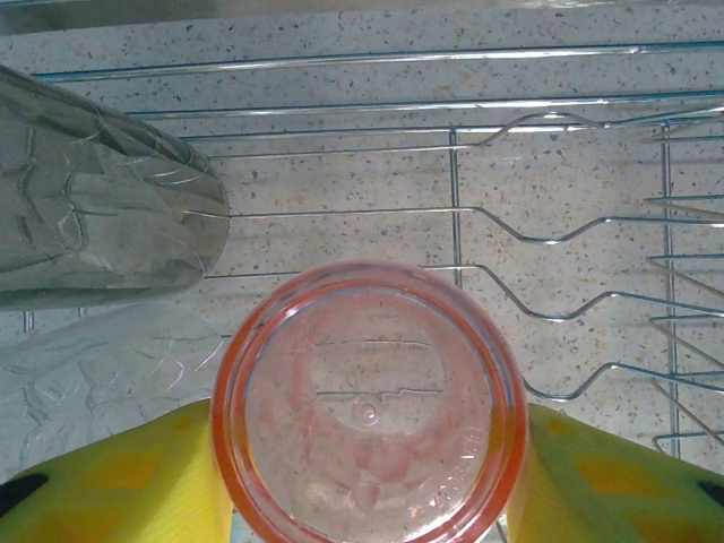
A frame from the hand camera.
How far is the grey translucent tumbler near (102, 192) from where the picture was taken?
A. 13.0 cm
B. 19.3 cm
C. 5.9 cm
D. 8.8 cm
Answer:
A
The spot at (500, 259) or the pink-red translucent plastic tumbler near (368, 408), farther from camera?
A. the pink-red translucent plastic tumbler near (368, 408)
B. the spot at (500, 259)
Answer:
B
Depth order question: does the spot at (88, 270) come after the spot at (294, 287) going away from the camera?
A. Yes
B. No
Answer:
A
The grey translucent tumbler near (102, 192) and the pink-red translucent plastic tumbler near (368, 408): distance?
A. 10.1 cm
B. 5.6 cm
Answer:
A
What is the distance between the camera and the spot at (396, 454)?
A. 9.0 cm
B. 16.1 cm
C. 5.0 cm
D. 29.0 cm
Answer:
A
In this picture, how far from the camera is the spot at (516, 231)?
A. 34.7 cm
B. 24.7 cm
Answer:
B
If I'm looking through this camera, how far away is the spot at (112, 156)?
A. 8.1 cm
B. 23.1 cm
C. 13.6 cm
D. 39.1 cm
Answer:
C
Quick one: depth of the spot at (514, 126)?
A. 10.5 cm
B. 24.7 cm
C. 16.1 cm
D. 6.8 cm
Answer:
B
